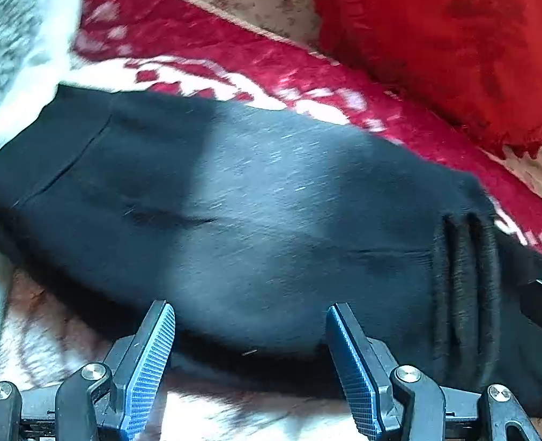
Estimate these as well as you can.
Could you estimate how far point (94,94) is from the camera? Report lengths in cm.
Point (94,94) sits about 17.6 cm away.
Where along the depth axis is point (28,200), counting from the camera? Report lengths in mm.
Roughly 120 mm from the viewpoint.
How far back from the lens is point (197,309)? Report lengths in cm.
Approximately 12.7 cm.
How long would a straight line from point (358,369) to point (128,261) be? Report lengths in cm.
Straight line: 9.9 cm.
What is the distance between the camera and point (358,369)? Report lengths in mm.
Somewhere near 82 mm.
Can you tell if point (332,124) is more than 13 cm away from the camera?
yes
